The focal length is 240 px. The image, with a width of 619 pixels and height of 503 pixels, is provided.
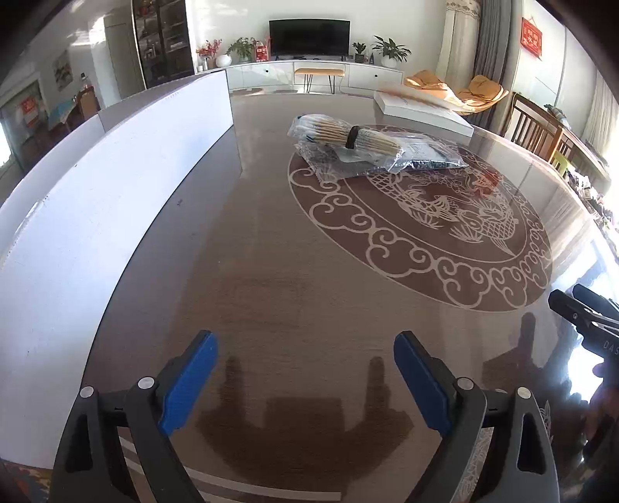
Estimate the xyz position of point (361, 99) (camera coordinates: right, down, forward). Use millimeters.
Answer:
(135, -388, 435)

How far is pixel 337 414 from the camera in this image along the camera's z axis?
0.12 meters

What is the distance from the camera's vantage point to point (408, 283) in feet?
0.53

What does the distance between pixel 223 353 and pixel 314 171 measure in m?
0.19

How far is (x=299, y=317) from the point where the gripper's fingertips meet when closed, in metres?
0.02

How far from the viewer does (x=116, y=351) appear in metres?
0.13

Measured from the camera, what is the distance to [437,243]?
0.606 feet

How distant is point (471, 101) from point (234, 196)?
228.1 centimetres

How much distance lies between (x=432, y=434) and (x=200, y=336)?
0.14 m

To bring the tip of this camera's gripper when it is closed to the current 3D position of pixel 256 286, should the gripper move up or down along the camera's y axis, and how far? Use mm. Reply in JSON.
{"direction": "up", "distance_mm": 23}

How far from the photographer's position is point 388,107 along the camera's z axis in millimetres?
363

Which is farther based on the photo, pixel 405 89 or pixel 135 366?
pixel 405 89

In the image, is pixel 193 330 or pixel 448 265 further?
pixel 448 265

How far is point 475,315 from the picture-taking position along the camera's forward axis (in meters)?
0.14

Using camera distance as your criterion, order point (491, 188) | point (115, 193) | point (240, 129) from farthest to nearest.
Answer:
point (240, 129)
point (491, 188)
point (115, 193)

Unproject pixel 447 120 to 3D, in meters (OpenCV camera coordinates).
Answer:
(0.295, -0.306, 0.353)

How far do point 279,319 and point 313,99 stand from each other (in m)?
0.48

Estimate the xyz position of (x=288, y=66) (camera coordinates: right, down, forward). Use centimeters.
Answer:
(-16.4, -227.8, 196.5)

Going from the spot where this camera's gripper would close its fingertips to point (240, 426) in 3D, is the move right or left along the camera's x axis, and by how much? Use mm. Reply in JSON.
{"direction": "left", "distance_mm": 35}

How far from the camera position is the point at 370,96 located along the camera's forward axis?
84.33 inches

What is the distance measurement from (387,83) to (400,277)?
1.495ft

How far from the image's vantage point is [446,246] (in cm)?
18.2

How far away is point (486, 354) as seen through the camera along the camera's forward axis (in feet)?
0.42

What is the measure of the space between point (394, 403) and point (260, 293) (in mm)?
111

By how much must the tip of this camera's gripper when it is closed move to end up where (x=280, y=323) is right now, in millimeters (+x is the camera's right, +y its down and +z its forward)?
(-14, -1, 17)

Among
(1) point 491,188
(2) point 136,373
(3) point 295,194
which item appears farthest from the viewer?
(1) point 491,188

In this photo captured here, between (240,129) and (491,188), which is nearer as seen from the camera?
(491,188)
